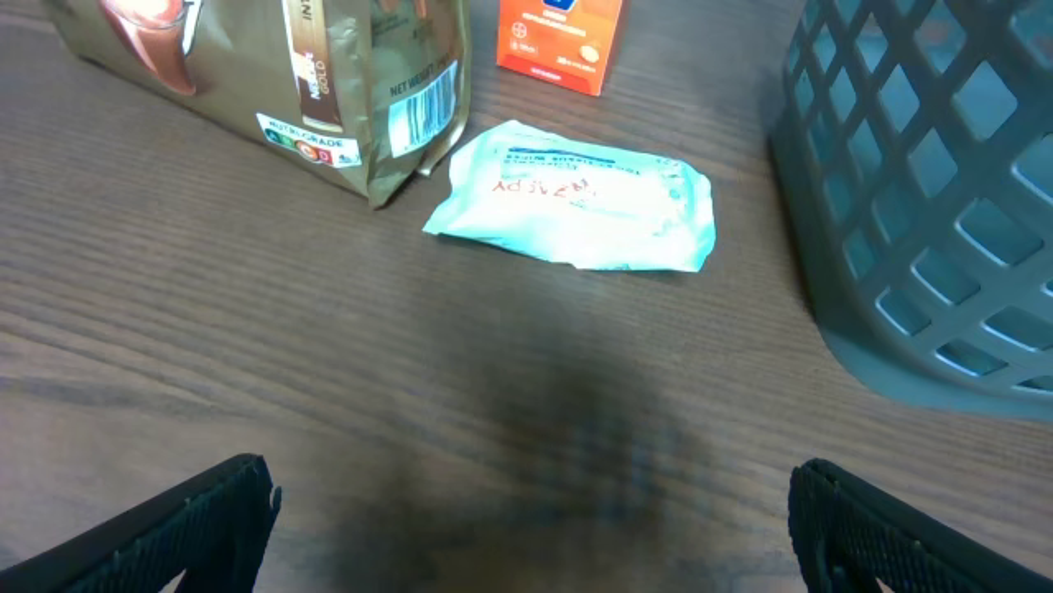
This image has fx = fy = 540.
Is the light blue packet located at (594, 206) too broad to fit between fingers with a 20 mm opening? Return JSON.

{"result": true}

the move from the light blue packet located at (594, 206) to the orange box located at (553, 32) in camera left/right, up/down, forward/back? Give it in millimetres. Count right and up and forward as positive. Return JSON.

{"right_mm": -15, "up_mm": 111, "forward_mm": 67}

